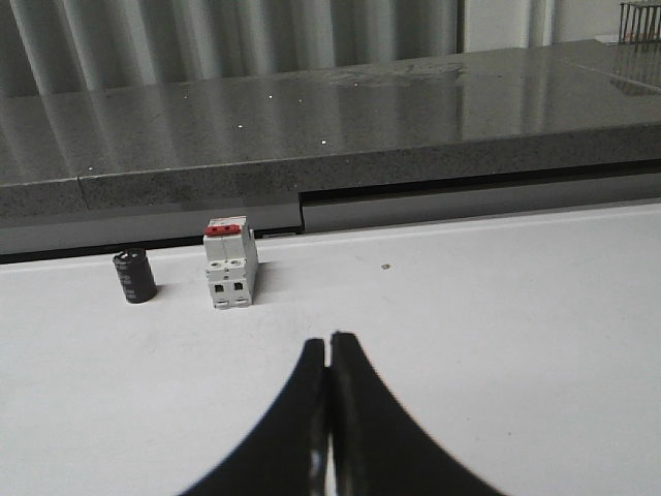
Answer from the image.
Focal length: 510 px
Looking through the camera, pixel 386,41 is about 995 mm away.
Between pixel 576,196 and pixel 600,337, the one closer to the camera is pixel 600,337.
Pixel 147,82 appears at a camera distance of 1032 mm.
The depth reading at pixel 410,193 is 590 mm.
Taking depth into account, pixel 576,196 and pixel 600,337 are 249 mm apart.
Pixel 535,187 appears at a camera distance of 585 mm.
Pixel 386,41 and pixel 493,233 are 578 mm apart.
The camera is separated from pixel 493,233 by 558 mm.
